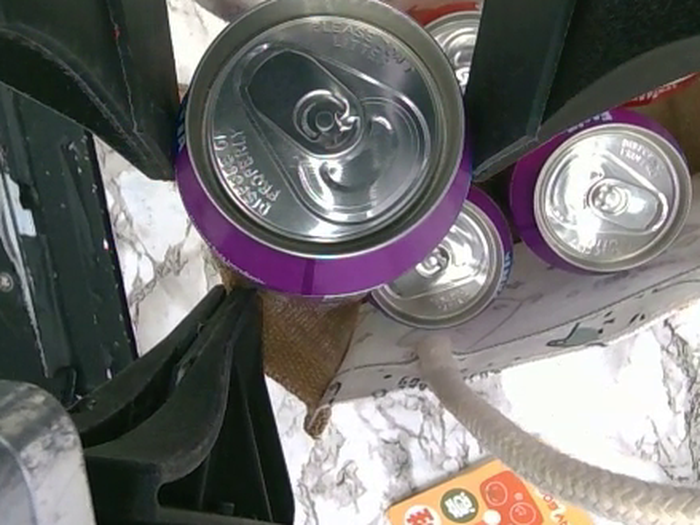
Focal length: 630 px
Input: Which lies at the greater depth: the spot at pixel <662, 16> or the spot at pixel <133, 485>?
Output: the spot at pixel <133, 485>
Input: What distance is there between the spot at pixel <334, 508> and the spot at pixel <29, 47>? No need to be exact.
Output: 15 in
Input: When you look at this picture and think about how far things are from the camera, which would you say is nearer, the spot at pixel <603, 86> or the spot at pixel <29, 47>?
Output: the spot at pixel <29, 47>
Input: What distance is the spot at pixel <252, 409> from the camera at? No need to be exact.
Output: 8 in
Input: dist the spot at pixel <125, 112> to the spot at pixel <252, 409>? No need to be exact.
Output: 5 in
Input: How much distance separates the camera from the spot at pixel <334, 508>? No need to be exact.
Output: 16 in
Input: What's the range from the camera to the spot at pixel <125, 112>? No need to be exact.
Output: 4 in
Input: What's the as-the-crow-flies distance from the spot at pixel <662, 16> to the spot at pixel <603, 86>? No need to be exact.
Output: 1 in
